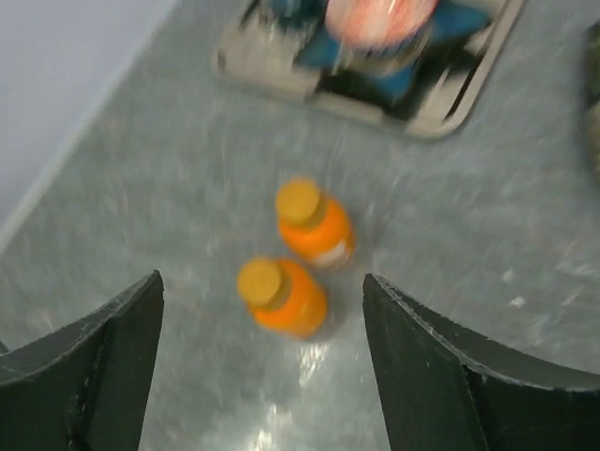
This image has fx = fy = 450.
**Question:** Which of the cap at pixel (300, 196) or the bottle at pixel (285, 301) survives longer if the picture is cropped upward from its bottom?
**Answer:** the cap

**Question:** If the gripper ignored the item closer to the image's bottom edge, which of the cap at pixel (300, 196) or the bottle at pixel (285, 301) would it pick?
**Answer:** the cap

